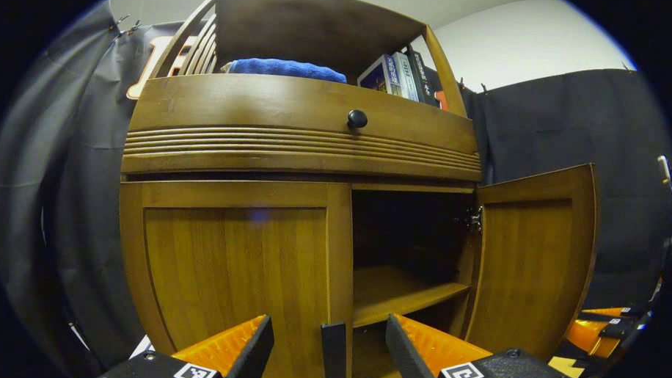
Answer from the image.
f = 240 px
Depth reading at point (288, 287)? Use metres. Just the number.
=> 0.23
Compute the depth difference, point (214, 64) minus point (499, 249). Use metres. Just the number.
=> 0.26
Distance, point (395, 88) to point (288, 287)? Use metres. Just the number.
=> 0.51
From the camera's point of view, how much farther is point (395, 88) than point (189, 108)? Use metres. Just the number.
=> 0.29
How far into the scene is point (310, 349), counting from the camera? Use metres. Just the number.
=> 0.23
Estimate depth: point (209, 144). Use metres. Just the number.
=> 0.21
